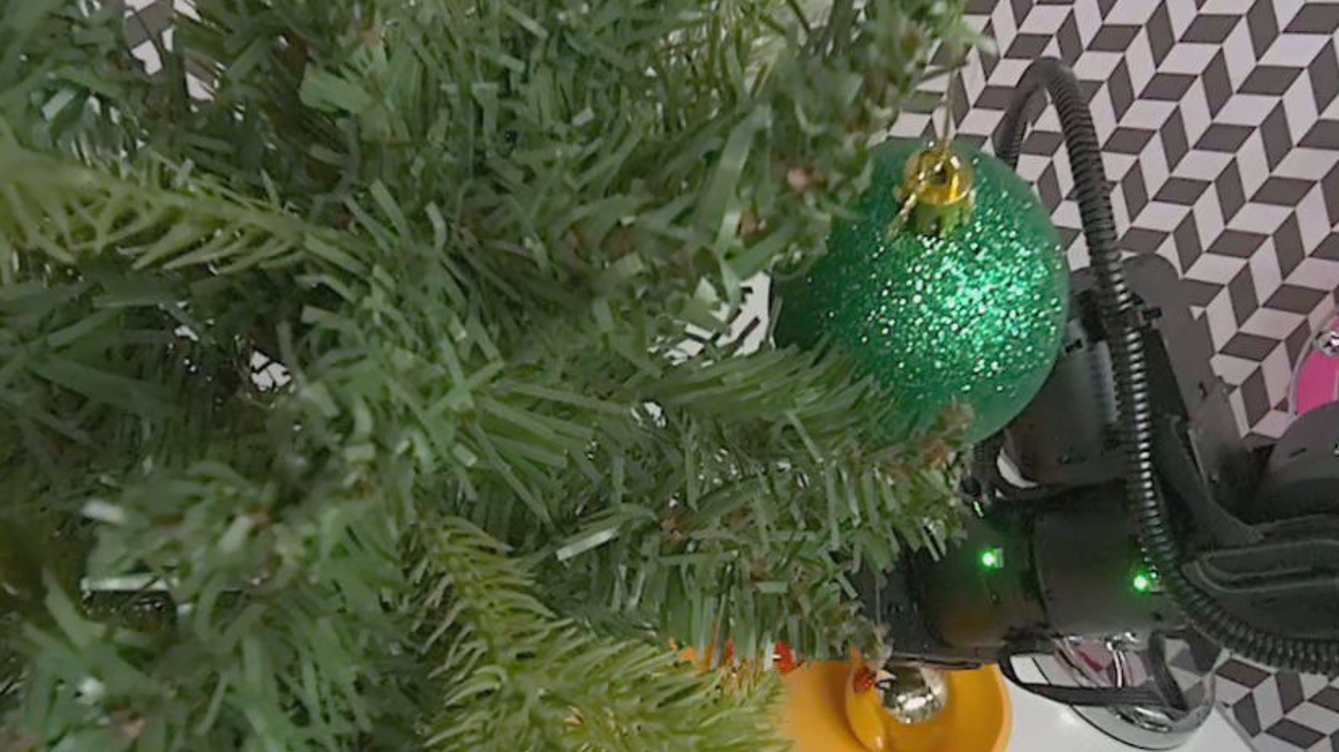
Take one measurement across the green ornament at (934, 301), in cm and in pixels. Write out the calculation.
Physical size: about 4.6 cm
Edge pixels: (878, 385), (1020, 176)
Size in the image = sqrt((1020 - 878)^2 + (385 - 176)^2) = 253 px
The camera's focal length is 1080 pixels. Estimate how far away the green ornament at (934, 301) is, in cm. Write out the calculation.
Distance from the camera = focal length * physical size / size in the image = 1080 * 4.6 / 253 = 19.6 cm
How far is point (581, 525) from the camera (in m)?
0.188
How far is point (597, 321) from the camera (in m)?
0.149
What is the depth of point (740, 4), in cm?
18.3
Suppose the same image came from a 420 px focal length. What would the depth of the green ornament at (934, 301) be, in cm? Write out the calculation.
Distance from the camera = focal length * physical size / size in the image = 420 * 4.6 / 253 = 7.6 cm
